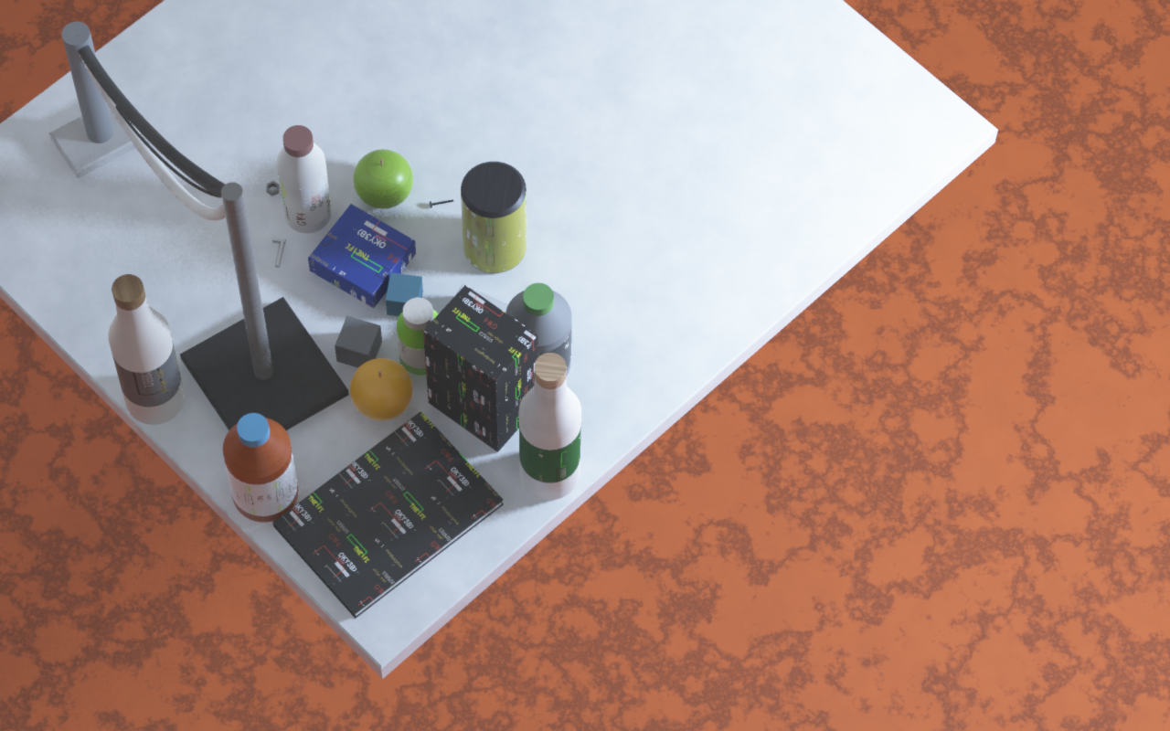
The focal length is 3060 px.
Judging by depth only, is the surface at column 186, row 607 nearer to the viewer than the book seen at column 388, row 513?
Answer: No.
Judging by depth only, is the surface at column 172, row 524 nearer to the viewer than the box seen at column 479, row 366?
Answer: No.
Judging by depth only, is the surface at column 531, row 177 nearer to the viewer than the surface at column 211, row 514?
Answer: Yes.
